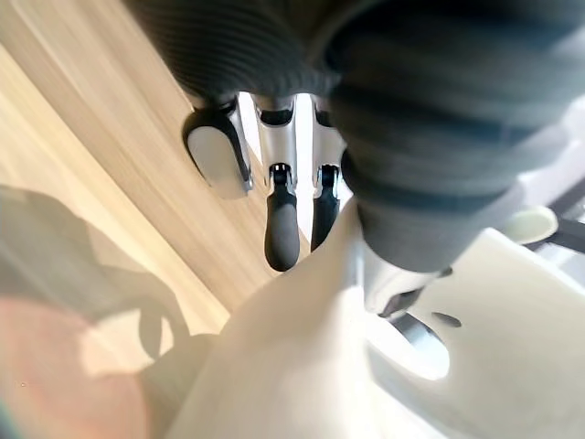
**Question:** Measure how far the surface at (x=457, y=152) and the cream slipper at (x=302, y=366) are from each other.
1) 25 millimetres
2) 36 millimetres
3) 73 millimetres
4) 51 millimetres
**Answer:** 4

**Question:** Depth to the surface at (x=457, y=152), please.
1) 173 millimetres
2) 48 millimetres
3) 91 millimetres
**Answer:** 2

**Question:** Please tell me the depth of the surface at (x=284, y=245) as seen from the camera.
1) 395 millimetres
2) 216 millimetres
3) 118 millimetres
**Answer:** 3

